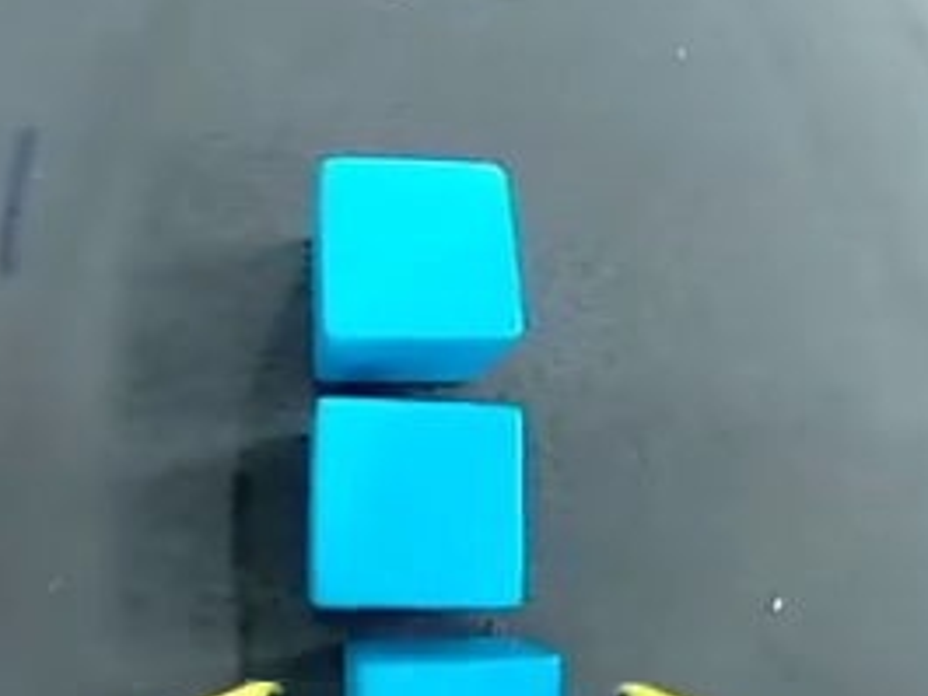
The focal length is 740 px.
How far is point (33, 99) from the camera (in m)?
0.129
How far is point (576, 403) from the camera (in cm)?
14.3
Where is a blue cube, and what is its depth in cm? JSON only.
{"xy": [418, 278], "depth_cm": 10.9}
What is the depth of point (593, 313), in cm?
14.8
